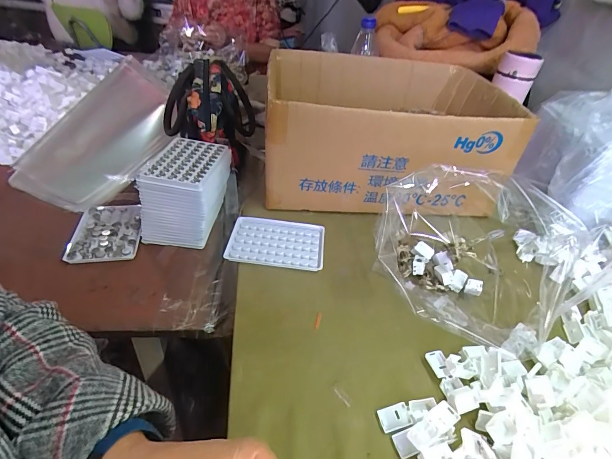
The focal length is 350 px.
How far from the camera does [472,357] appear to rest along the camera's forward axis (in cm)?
37.0

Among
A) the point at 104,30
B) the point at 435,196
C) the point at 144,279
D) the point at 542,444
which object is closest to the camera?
the point at 542,444

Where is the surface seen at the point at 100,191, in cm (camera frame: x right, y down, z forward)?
(-34.3, -6.3, 59.1)

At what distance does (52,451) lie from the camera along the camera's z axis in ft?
0.71

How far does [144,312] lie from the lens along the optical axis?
43.8cm

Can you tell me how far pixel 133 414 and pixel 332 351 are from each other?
19.8 centimetres

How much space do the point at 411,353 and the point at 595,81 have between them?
0.71m

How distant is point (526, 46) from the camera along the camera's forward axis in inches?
27.90

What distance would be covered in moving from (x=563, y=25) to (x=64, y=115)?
1019mm

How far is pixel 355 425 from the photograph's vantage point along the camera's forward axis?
31.9 cm

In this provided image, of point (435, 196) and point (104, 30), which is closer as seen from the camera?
point (435, 196)

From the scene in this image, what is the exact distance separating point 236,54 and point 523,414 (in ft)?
3.53

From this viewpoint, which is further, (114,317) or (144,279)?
(144,279)

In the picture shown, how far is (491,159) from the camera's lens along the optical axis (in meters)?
0.52

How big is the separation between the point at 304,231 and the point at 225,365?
70.7 centimetres

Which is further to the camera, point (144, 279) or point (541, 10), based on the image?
point (541, 10)

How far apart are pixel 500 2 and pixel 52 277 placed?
990 millimetres

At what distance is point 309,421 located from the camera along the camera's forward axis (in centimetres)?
31.6

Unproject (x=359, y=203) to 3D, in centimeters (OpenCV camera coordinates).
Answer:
(8.4, -4.1, 55.3)

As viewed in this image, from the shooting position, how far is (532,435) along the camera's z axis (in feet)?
0.98

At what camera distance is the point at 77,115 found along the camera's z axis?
28.73 inches

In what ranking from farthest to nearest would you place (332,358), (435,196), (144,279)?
(435,196)
(144,279)
(332,358)

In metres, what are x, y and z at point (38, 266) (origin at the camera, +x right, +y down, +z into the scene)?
(-0.367, 0.051, 0.486)
